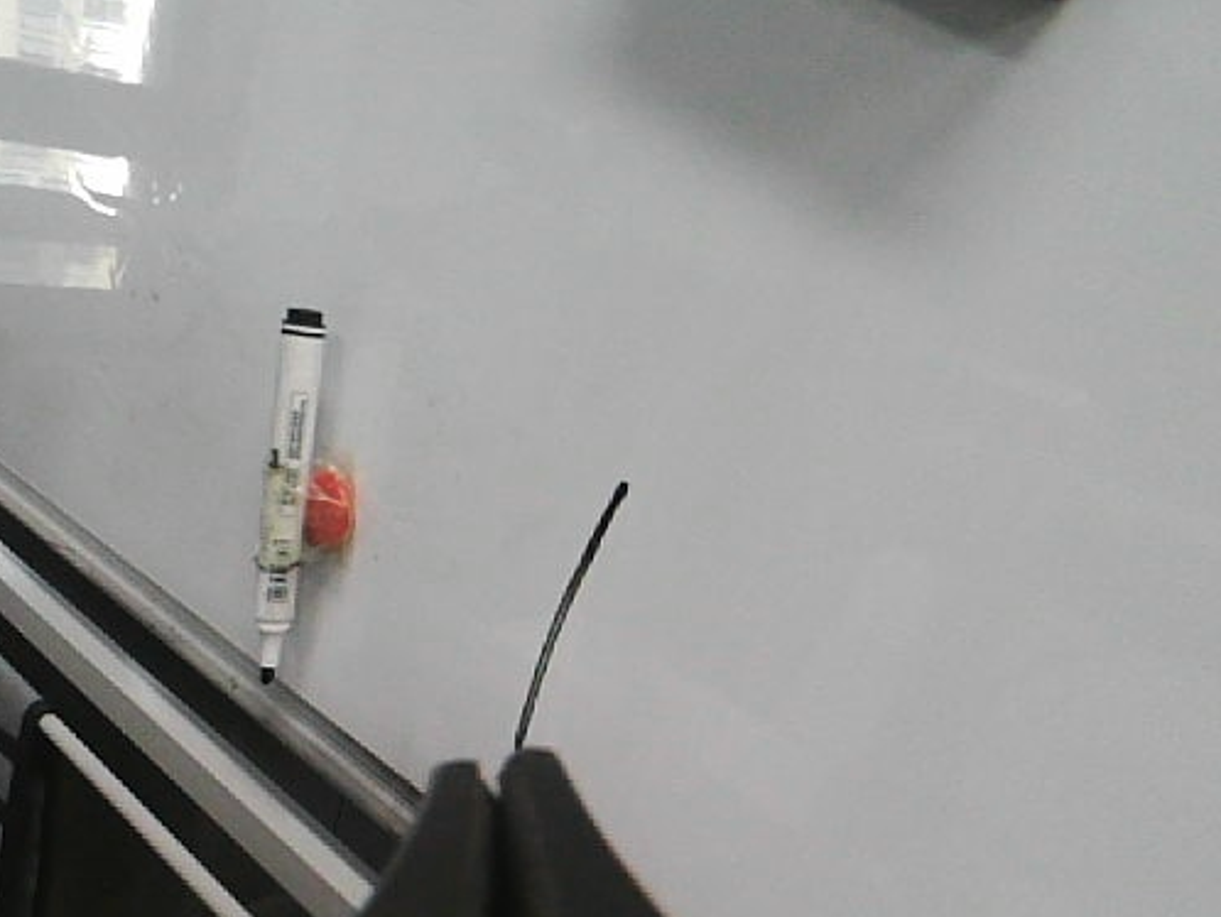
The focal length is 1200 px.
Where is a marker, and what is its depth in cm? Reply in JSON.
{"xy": [302, 349], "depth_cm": 41.1}
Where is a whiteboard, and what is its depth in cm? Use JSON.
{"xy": [874, 261], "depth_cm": 28.8}
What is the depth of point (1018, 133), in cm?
26.2
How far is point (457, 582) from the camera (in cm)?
39.6
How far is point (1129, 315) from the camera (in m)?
0.250
